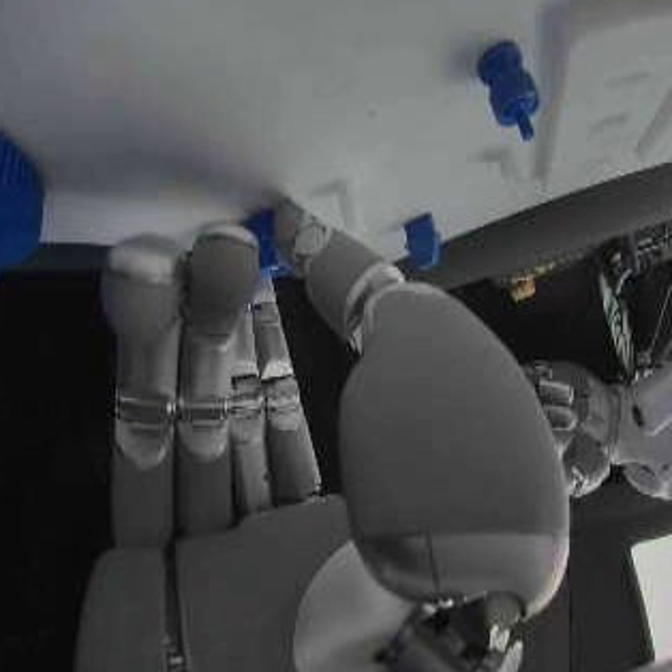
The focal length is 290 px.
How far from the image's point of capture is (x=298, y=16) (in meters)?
0.047

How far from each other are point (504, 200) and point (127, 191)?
0.211m

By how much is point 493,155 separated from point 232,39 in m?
0.118

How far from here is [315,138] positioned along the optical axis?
0.290 ft

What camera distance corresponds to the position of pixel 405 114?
8.4 centimetres

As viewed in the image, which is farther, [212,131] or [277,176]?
[277,176]

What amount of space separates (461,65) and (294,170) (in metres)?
0.065

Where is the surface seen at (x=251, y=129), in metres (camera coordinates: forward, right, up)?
(0.077, -0.025, 0.050)

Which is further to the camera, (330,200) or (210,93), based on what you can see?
(330,200)

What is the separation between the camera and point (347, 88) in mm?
70

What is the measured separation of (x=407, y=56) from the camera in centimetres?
6.2

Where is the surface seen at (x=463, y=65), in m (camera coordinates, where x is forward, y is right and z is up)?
(0.065, 0.038, 0.063)

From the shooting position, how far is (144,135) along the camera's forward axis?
63mm

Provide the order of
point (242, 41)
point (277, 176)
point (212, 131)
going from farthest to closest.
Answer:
point (277, 176), point (212, 131), point (242, 41)

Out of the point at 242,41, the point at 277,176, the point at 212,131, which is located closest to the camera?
the point at 242,41

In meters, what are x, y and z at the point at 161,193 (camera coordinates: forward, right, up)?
(0.091, -0.065, 0.043)

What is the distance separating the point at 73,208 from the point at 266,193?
0.256 feet

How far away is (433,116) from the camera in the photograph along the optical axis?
87 millimetres

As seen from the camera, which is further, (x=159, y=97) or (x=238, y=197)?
(x=238, y=197)

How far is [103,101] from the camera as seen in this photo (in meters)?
0.047

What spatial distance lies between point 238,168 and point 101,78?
54 millimetres

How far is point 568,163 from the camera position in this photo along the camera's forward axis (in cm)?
12.0

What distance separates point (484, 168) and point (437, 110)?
0.058m
